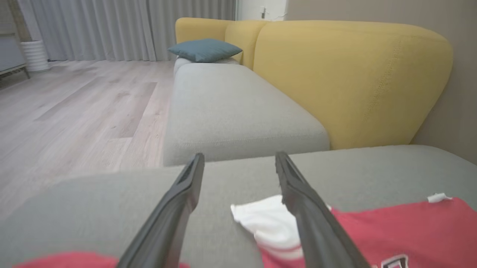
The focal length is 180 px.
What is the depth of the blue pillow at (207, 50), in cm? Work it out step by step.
Actual span ≈ 65.4 cm
Edge pixels: (168, 50), (242, 50)
Span in pixels = 242 - 168 = 74 px
Depth = focal length × actual span / span in pixels = 180 × 65.4 / 74 = 159.1 cm
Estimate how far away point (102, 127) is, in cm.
116.8
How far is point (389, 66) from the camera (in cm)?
49.1
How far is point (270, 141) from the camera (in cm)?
56.6
